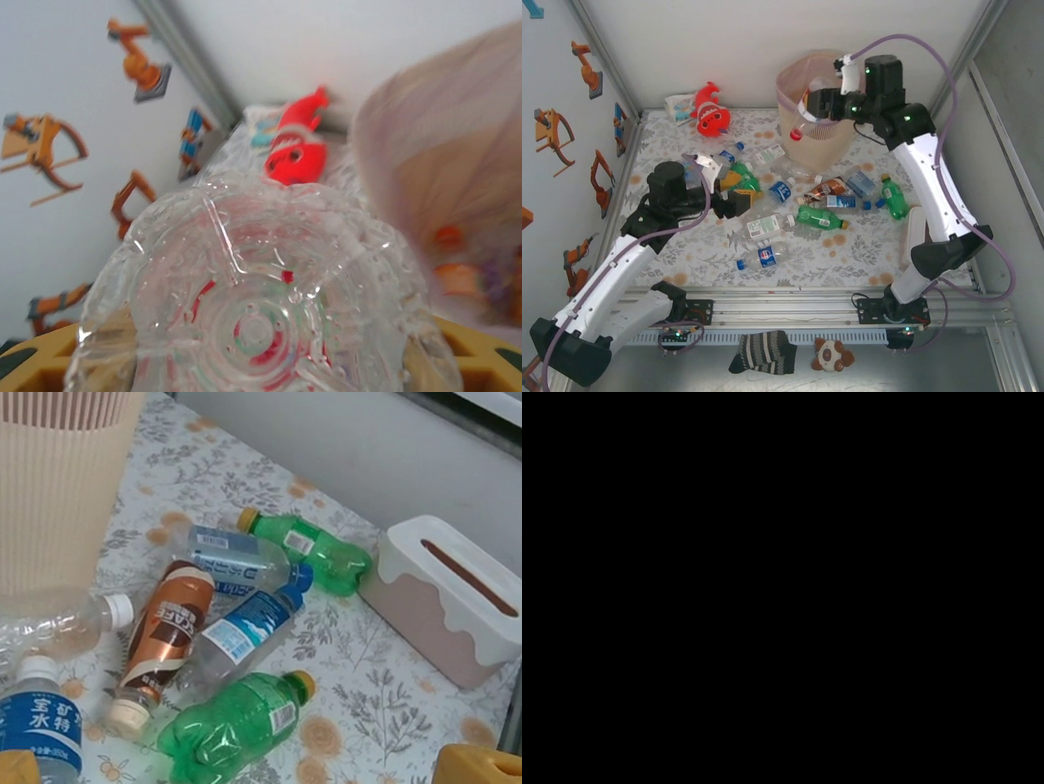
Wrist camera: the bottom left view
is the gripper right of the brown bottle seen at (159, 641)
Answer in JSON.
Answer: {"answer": true}
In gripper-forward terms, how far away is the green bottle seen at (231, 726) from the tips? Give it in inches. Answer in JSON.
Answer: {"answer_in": 8.5}
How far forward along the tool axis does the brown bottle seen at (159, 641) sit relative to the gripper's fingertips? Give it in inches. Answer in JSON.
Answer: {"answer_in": 11.4}
